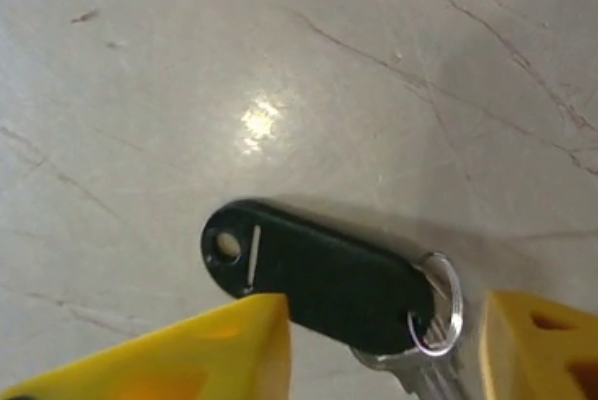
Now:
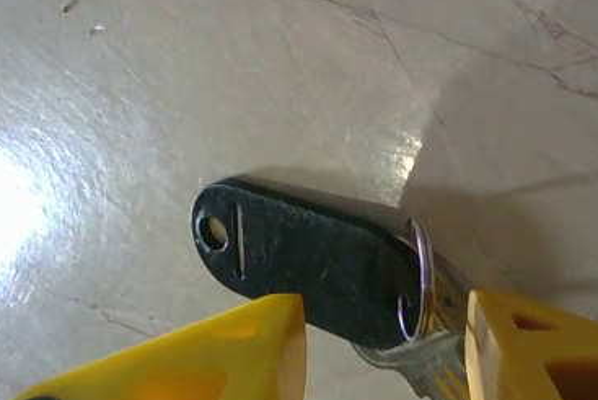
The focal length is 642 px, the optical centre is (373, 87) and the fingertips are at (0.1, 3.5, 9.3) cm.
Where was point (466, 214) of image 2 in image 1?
[477, 252]
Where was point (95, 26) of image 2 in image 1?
[115, 41]
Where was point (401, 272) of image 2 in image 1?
[416, 294]
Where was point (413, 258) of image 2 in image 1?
[427, 283]
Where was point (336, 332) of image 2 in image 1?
[339, 338]
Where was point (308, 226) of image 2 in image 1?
[329, 250]
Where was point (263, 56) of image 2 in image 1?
[304, 99]
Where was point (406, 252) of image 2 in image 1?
[421, 278]
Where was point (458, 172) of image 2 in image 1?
[476, 218]
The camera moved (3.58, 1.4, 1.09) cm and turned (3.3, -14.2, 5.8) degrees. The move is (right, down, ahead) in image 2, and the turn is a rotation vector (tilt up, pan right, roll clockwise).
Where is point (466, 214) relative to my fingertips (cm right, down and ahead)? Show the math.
Match in image 1: (477, 252)
Lens distortion: small
Corrected for the turn = (477, 252) rotated by (-3.3, 14.2, -5.8) degrees = (674, 286)
Shift in x = 674 - 466 = 208 px
Pixels from centre = 674 - 373 = 301 px
Depth = (focal length * move right - pixels from centre * move ahead) / shift = (642 * 3.58 - 301 * 1.09) / 208 = (2298.36 - 328.09) / 208 = 1970.27 / 208 = 9.5 cm
Right of the camera = (x - centre x) * depth / focal length = (466 - 373) * 9.5 / 642 = 1.4 cm
Down from the camera = (y - centre y) * depth / focal length = (214 - 87) * 9.5 / 642 = 1.9 cm
From the fingertips = (right, down, depth) - fingertips = (1.4, 1.9, 9.5) - (0.1, 3.5, 9.3) = (1.3, -1.6, 0.2) cm
Is that point where the fingertips would close? maybe
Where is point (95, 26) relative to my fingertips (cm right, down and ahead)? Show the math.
Match in image 1: (115, 41)
Lens distortion: small
Corrected for the turn = (115, 41) rotated by (-3.3, 14.2, -5.8) degrees = (285, 97)
Shift in x = 285 - 95 = 190 px
Pixels from centre = 285 - 373 = -88 px
Depth = (focal length * move right - pixels from centre * move ahead) / shift = (642 * 3.58 - (-88) * 1.09) / 190 = (2298.36 - (-95.92)) / 190 = 2394.28 / 190 = 12.6 cm
Right of the camera = (x - centre x) * depth / focal length = (95 - 373) * 12.6 / 642 = -5.5 cm
Down from the camera = (y - centre y) * depth / focal length = (26 - 87) * 12.6 / 642 = -1.2 cm
From the fingertips = (right, down, depth) - fingertips = (-5.5, -1.2, 12.6) - (0.1, 3.5, 9.3) = (-5.6, -4.7, 3.3) cm
Is that point where the fingertips would close? no
